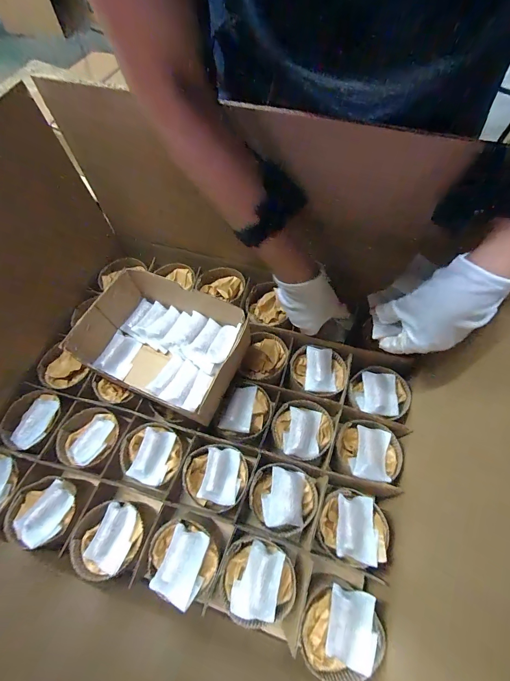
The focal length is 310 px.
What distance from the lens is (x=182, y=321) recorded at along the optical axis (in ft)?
1.58

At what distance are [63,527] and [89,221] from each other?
1.544 feet

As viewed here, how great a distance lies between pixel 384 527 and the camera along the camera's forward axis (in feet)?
1.25

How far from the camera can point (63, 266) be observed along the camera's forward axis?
519 millimetres

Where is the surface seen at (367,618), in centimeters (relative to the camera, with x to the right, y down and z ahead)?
(12.4, 30.7, 33.8)

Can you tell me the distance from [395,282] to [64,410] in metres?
0.50

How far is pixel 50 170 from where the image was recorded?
444mm

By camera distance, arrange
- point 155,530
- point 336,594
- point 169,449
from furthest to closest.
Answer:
1. point 169,449
2. point 155,530
3. point 336,594

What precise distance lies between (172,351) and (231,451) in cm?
17.3

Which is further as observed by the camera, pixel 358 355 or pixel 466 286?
pixel 358 355

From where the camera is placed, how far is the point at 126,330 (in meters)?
0.49

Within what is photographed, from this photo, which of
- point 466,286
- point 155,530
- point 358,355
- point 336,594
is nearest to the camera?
point 466,286

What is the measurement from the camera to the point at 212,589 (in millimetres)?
363

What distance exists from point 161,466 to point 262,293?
318 mm

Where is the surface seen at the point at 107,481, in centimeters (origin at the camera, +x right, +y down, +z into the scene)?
(-20.3, 19.2, 42.0)

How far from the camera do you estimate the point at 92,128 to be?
1.437 ft

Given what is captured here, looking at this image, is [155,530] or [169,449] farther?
[169,449]

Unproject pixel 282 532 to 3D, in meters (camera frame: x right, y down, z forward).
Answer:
(0.034, 0.240, 0.385)

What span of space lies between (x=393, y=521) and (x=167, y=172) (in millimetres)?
624

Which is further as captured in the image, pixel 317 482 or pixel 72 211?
pixel 72 211

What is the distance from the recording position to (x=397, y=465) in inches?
16.56

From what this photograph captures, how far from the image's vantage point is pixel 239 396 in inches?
17.88

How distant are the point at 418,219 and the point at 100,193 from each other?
47.4 cm
